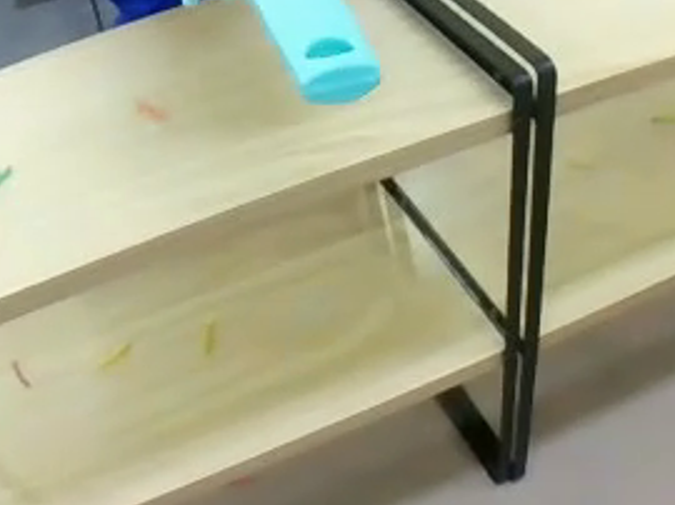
Tell me how far it is between the surface at x=513, y=341 and the shelves at pixel x=101, y=176.
A. 26.3 centimetres B. 17.5 centimetres
A
Along the viewing direction, how far away is the shelves at pixel x=101, y=176?
A. 165.8 centimetres B. 41.8 centimetres C. 83.3 centimetres
B
Which is nearer to the camera, would you say: the surface at x=608, y=68 or the surface at x=513, y=341?
A. the surface at x=608, y=68 B. the surface at x=513, y=341
A
I want the depth gap: how far behind the surface at x=28, y=181 is the surface at x=431, y=373?
A. 43.2 centimetres B. 22.7 centimetres C. 11.9 centimetres
C
Which of the surface at x=616, y=353 or the surface at x=611, y=233 is the shorter distance from the camera?
A. the surface at x=616, y=353 B. the surface at x=611, y=233
B
Find the depth of the surface at x=261, y=448.
A. 21.1 centimetres B. 51.4 centimetres C. 33.0 centimetres D. 13.6 centimetres
B
